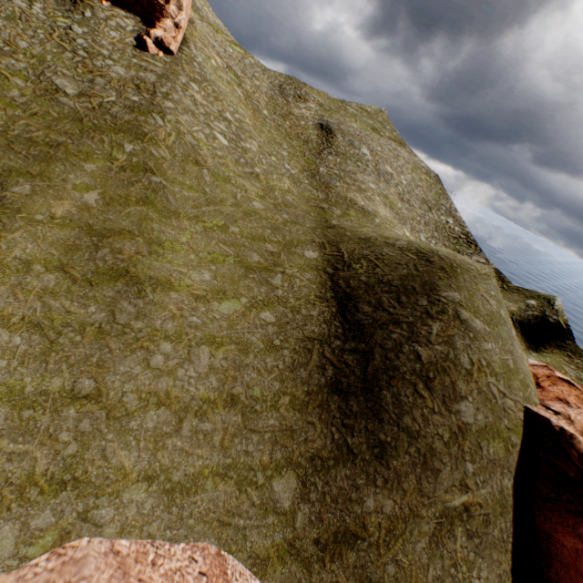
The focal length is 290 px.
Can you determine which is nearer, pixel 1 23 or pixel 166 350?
pixel 166 350

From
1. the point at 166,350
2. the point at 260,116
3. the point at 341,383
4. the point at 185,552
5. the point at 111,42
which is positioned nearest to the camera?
the point at 185,552

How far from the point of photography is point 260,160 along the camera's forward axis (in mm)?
30797

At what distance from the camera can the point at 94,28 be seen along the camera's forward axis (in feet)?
86.9

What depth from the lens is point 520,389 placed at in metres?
19.2

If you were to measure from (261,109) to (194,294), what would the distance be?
33.3 metres

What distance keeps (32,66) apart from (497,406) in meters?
40.0

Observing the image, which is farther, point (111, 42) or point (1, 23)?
point (111, 42)

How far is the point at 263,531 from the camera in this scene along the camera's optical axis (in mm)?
12875

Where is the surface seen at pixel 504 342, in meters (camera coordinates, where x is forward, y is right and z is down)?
(19.52, 14.24, 3.38)

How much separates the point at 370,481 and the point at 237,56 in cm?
5735

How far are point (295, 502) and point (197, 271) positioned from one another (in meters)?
13.5

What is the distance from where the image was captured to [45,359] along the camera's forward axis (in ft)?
42.1

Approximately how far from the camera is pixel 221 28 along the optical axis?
74500mm

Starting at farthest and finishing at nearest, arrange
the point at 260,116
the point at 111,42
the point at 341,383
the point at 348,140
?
the point at 348,140 → the point at 260,116 → the point at 111,42 → the point at 341,383

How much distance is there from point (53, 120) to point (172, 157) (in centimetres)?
772

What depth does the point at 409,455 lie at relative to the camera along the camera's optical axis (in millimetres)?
15070

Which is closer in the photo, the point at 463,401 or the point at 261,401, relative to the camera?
the point at 261,401

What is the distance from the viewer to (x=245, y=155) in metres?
29.1

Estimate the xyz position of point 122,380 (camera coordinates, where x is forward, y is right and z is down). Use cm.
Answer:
(1353, -784, 412)

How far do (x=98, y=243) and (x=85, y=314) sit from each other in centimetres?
448

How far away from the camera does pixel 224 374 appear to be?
15664mm

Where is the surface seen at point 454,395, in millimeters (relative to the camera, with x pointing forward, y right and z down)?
(16688, 9308, 5971)
